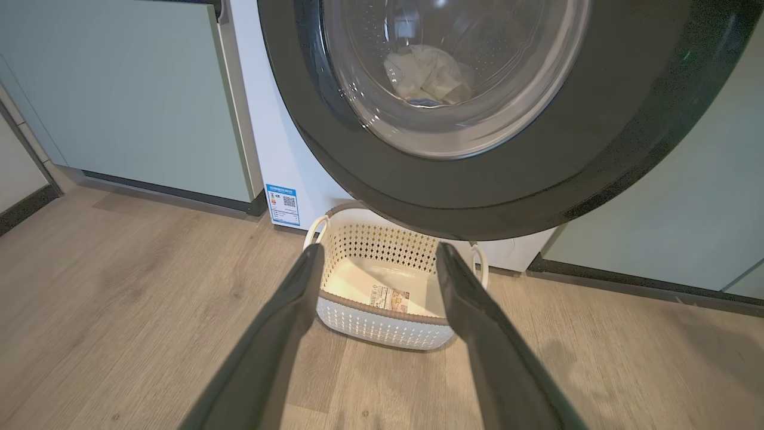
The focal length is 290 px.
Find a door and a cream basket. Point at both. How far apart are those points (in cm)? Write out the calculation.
Door: at (567, 179), depth ≈ 26.1 cm
Cream basket: at (382, 326), depth ≈ 43.7 cm
Gap across the image ≈ 26.1 cm
Depth gap = 43.7 - 26.1 = 17.6 cm
Total distance = sqrt(gap across the image^2 + depth gap^2) = sqrt(26.1^2 + 17.6^2) = 31.5 cm
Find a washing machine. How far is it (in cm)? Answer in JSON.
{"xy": [286, 149], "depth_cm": 53.3}
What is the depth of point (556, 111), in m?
0.259
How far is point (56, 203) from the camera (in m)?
0.733
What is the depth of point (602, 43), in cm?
21.9
